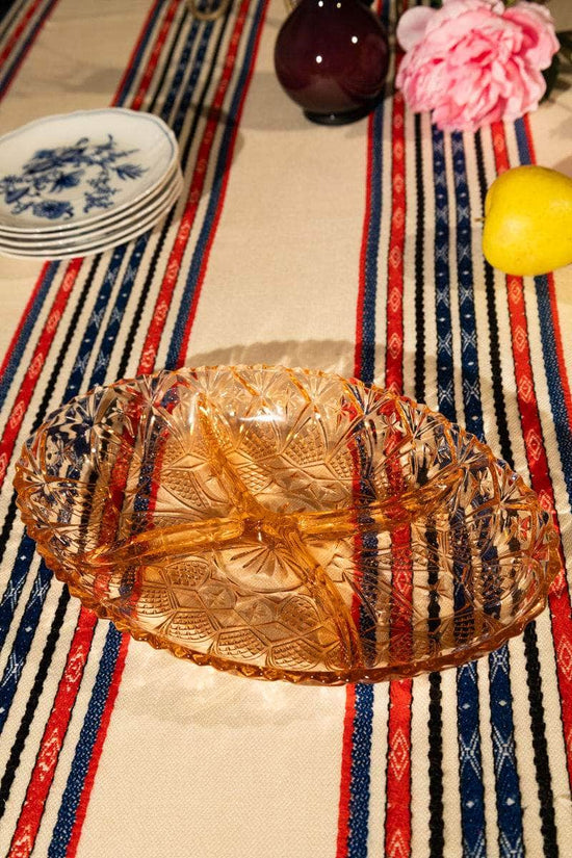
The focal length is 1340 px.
How far does the camera sit from the pink pressed glass platter near (285, 524)? I need it in mm.
690 mm

How long is the pink pressed glass platter near (285, 524), as best you can tell? I need it in mm.
280 mm

